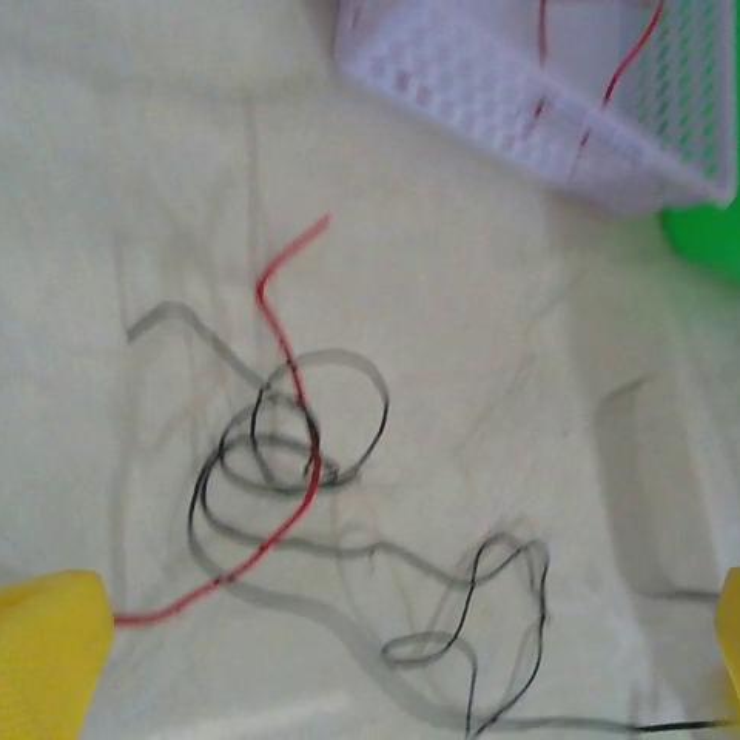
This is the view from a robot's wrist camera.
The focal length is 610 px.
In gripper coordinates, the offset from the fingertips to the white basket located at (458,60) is 2 centimetres right, 8 centimetres up and 23 centimetres forward.
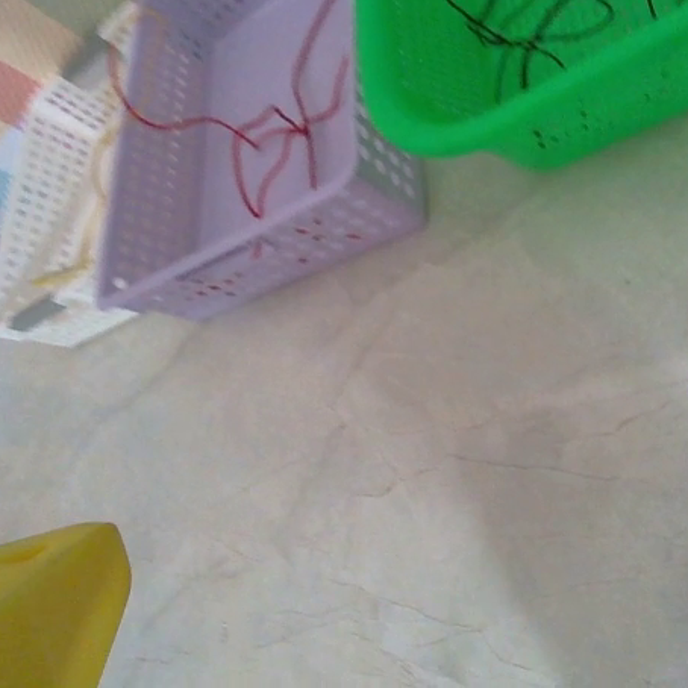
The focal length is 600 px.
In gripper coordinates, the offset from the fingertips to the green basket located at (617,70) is 7 centimetres right, 6 centimetres up and 17 centimetres forward.
